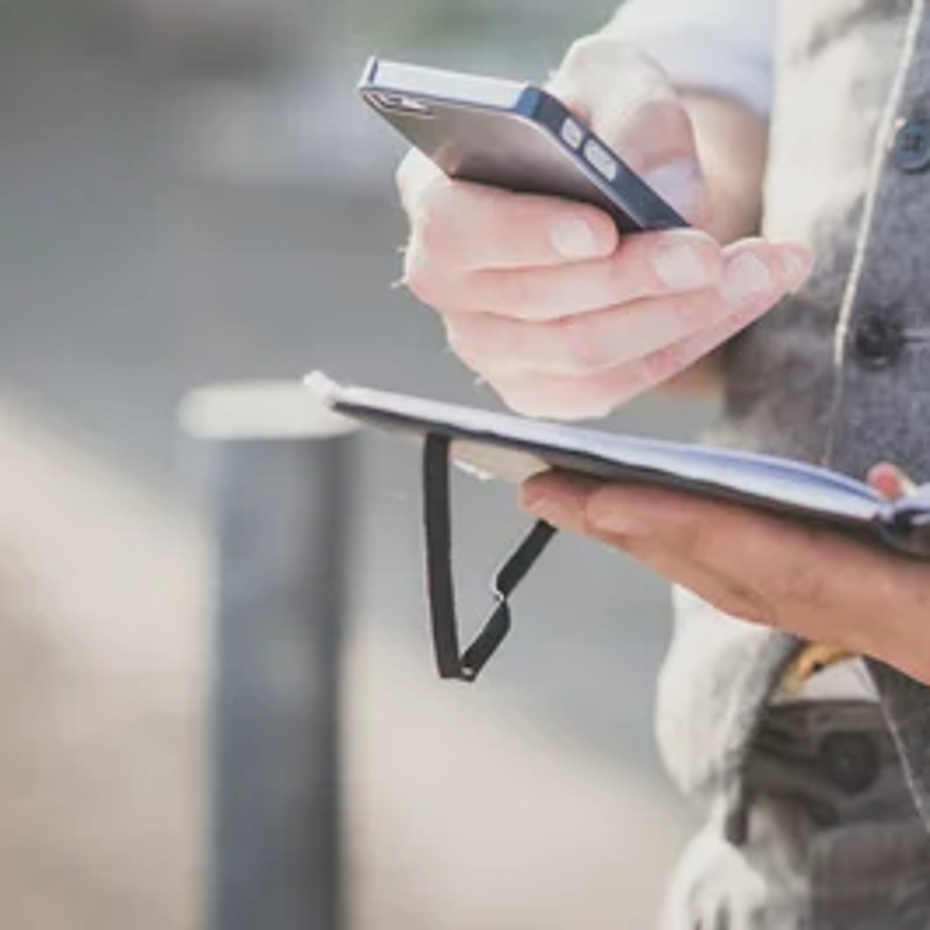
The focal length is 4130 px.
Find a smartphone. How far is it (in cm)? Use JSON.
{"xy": [512, 141], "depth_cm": 96.1}
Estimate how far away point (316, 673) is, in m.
1.526
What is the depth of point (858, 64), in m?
1.105
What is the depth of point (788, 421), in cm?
111.1
